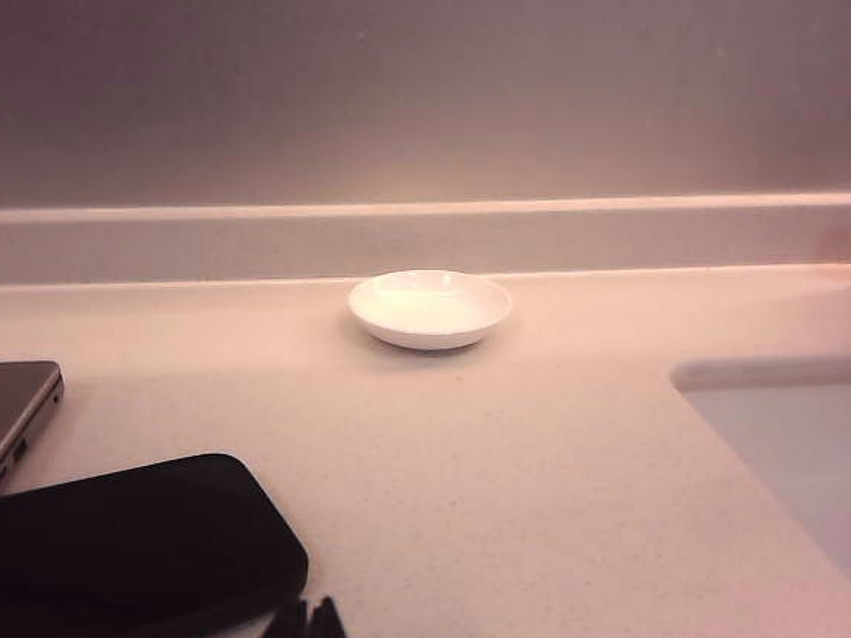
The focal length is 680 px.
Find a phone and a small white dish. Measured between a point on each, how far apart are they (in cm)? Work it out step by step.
Phone: pixel (112, 558), depth: about 23.8 cm
Small white dish: pixel (430, 308), depth: about 45.5 cm
Difference across the image: about 16.3 cm
Depth difference = 45.5 - 23.8 = 21.7 cm
Straight-line distance = sqrt(difference across the image^2 + depth difference^2) = sqrt(16.3^2 + 21.7^2) = 27.1 cm
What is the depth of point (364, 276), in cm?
52.1
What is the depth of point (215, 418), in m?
0.35
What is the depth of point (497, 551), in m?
0.26
